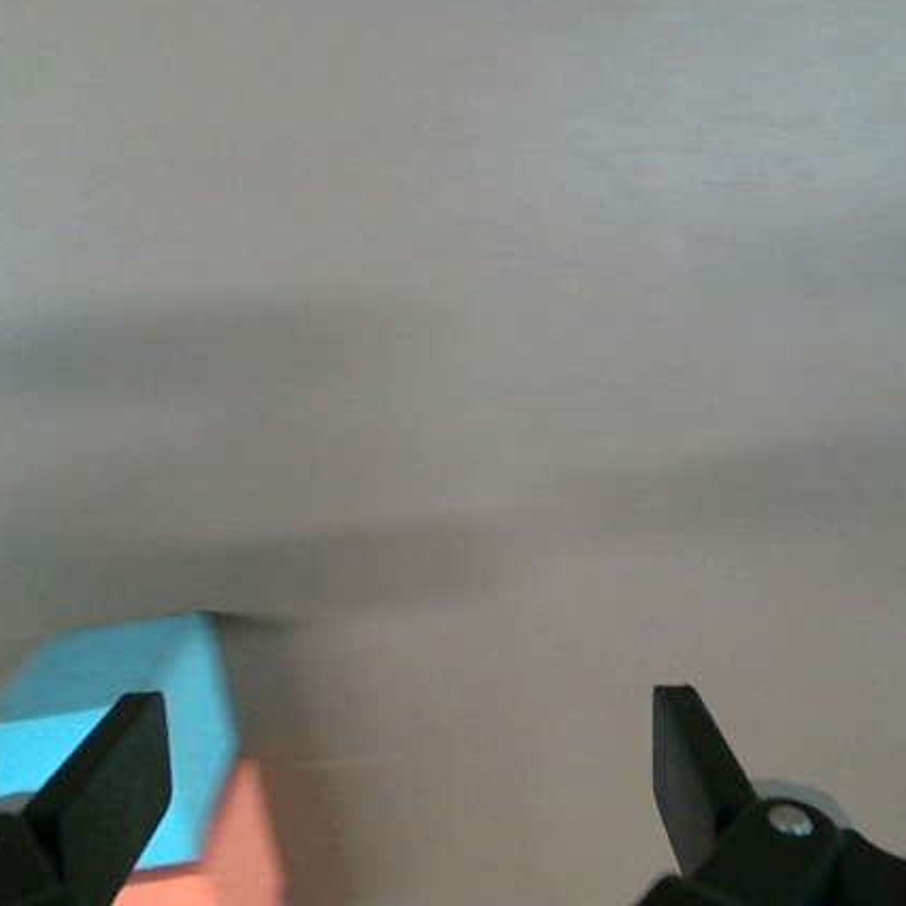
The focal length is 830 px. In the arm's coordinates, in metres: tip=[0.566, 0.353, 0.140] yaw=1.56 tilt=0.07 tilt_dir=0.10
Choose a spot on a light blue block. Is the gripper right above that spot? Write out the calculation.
Light blue block: at (41, 715)
Where the gripper would land: (432, 488)
Error right in the image ≈ -0.116 m
Error up in the image ≈ -0.048 m
Image right, in the arm's axes = (cos(yaw), sin(yaw)) = (cos(1.56), sin(1.56)) = (0.011, 1.000)
Image up, in the arm's axes = (-sin(yaw), cos(yaw)) = (-1.000, 0.011)
Move = error right × image right + error up × image up = -0.116 × (0.011, 1.000) + (-0.048) × (-1.000, 0.011) = (0.047, -0.117) m
Goal = tip + move = (0.566, 0.353) + (0.047, -0.117) = (0.613, 0.236) m
Distance to move = √(0.047² + (-0.117)²) = 0.126 m
Lined up (within 0.02 m)? 0.126 ≥ 0.02, so no
